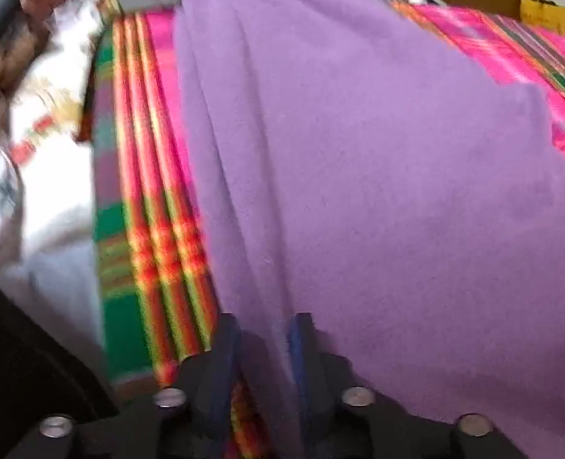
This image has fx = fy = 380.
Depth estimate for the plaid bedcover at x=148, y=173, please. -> 18.0 cm
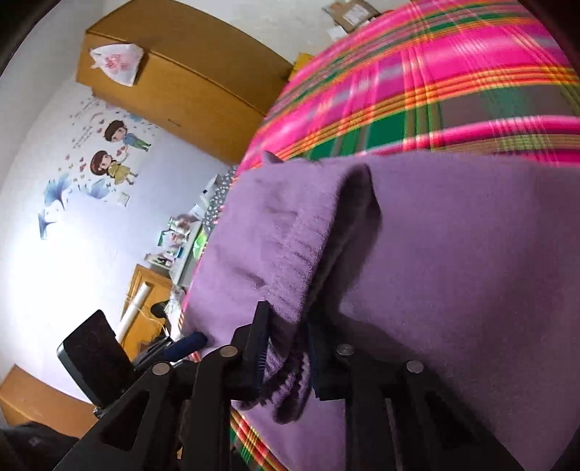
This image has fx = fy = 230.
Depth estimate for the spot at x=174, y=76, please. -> 89.2 cm
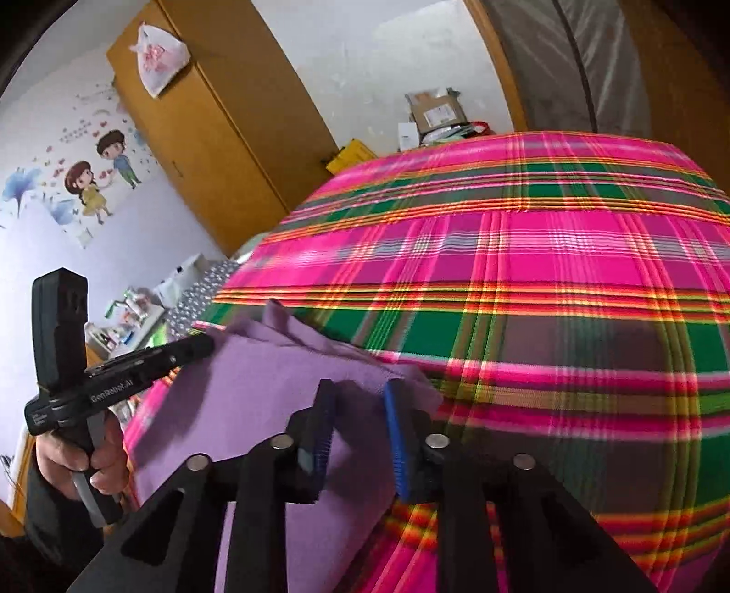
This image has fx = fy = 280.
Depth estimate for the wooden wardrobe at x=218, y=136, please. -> 96.6 cm
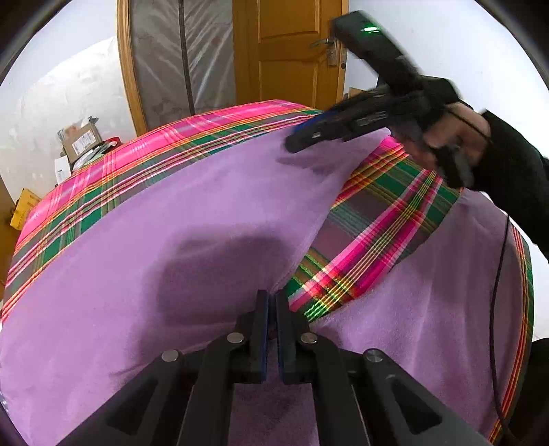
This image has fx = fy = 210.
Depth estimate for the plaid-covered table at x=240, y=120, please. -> 38.6 cm
